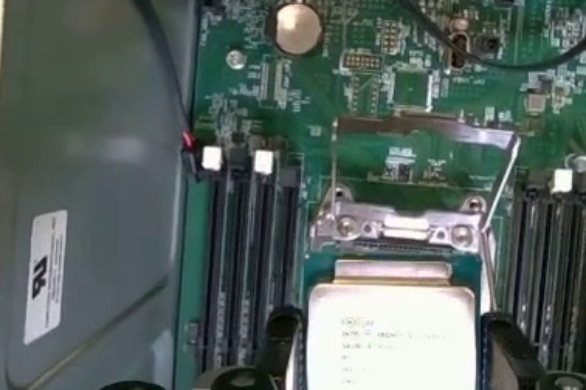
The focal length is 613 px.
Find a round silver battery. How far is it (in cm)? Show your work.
Pixel: (296, 28)
Edges: (287, 3), (307, 53)
Apparent size = sqrt((307 - 287)^2 + (53 - 3)^2) = 54 px
Real size ≈ 2.2 cm
Depth = focal length * real size / apparent size = 613 * 2.2 / 54 = 25.0 cm
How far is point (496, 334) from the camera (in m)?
0.135
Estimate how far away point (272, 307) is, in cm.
25.5
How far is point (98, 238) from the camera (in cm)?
17.7
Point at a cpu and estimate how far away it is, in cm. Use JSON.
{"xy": [391, 364], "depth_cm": 14.4}
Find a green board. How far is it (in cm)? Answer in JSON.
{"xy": [574, 78], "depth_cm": 25.0}
